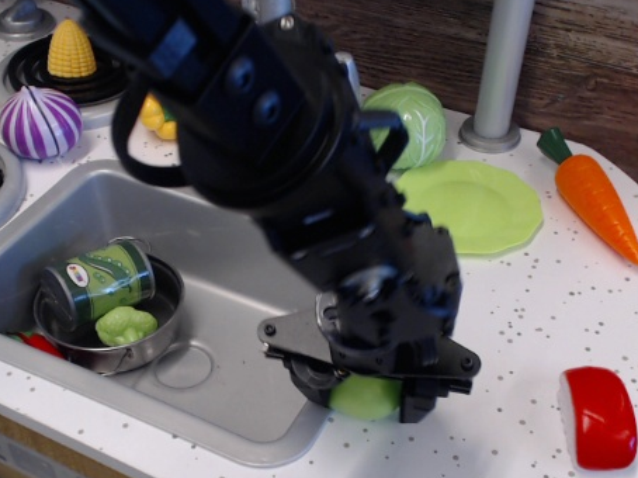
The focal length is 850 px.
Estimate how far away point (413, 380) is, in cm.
39.9
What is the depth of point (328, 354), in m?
0.388
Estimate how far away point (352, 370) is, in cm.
38.4
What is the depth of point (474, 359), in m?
0.381
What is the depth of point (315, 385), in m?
0.411
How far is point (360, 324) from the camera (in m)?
0.303
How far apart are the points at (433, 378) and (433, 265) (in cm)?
9.1
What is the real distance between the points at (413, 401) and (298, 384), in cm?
5.6
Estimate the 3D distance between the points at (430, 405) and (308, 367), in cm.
6.0
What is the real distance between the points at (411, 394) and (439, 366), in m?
0.023
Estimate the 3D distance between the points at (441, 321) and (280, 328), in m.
0.097
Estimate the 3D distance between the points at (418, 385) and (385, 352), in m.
0.057
